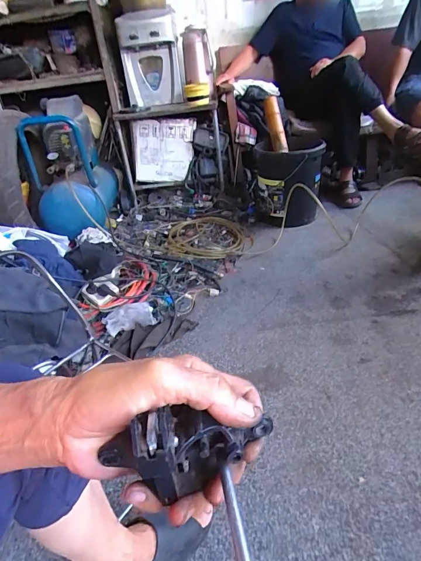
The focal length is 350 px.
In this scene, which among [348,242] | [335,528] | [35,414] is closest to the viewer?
[35,414]

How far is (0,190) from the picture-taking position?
1.306 m

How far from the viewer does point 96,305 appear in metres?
1.089

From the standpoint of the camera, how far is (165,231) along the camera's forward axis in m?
1.605

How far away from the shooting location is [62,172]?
141.5 centimetres

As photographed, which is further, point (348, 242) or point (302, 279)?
point (348, 242)

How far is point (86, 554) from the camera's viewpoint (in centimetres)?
41.8

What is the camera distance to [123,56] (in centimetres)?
167.6

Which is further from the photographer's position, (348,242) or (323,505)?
(348,242)

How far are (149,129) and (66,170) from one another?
472 millimetres

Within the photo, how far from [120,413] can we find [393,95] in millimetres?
2364

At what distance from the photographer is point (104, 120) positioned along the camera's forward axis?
175.0 centimetres

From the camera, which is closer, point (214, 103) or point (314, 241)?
point (314, 241)

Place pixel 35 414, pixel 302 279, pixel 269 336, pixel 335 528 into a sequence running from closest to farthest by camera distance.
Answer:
pixel 35 414
pixel 335 528
pixel 269 336
pixel 302 279

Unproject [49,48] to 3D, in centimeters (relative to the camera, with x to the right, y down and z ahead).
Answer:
(-71.1, -103.0, 157.0)

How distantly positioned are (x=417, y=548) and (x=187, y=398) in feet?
1.978

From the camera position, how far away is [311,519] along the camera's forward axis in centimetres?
59.6

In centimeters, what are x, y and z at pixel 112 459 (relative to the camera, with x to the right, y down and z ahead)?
(-5.6, 10.2, 20.1)

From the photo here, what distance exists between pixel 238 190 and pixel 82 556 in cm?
174.2

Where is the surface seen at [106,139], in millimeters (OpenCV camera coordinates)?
(-542, -734, 1851)

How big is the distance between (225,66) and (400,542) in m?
2.279

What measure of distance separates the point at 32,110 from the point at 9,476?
1.713 m

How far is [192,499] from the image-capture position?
0.188 meters
